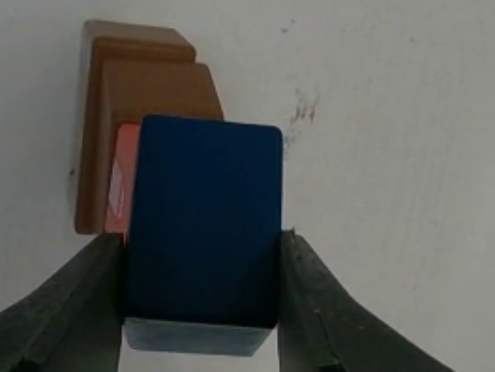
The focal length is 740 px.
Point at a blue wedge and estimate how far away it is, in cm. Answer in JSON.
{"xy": [207, 218], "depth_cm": 14.2}
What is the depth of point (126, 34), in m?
0.211
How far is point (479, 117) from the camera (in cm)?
27.8
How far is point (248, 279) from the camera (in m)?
0.139
